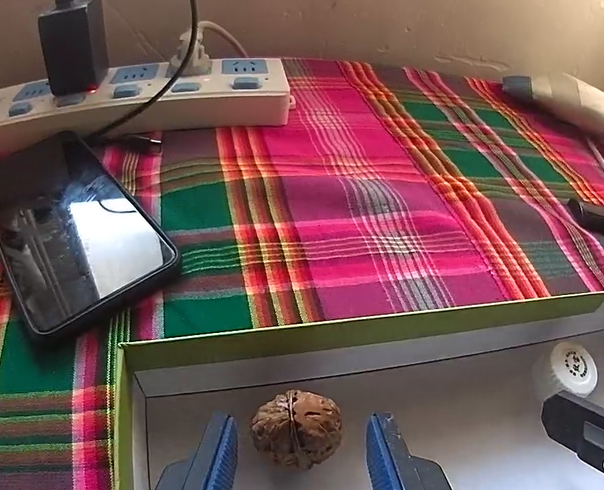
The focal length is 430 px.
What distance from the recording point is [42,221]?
0.192 metres

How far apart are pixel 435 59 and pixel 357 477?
45.9cm

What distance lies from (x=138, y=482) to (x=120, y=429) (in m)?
0.021

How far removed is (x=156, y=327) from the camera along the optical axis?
6.46 inches

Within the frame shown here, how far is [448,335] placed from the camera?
15.1 centimetres

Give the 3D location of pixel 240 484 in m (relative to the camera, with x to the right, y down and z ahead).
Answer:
(-0.020, 0.076, 0.123)

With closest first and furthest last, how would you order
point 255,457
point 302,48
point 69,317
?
point 255,457 → point 69,317 → point 302,48

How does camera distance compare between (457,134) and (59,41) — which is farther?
(457,134)

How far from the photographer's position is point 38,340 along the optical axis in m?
0.147

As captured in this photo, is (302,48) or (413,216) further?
(302,48)

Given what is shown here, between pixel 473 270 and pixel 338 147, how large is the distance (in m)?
0.121

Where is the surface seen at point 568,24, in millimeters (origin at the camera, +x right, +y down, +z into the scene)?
(333, -297, 425)

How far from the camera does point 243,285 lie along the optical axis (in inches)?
7.29

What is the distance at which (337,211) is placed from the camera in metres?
0.227

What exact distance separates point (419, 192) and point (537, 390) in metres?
0.135

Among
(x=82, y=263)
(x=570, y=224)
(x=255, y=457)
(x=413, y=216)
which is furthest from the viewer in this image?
(x=570, y=224)

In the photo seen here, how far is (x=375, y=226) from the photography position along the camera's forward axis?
224mm

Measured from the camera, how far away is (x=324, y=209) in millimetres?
227

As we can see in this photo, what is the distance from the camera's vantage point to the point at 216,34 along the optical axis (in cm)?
34.2

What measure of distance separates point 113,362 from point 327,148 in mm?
187

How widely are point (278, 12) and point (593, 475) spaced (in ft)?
1.446

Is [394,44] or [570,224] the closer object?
[570,224]

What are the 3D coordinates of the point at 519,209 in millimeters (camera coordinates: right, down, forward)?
(139, -27, 254)
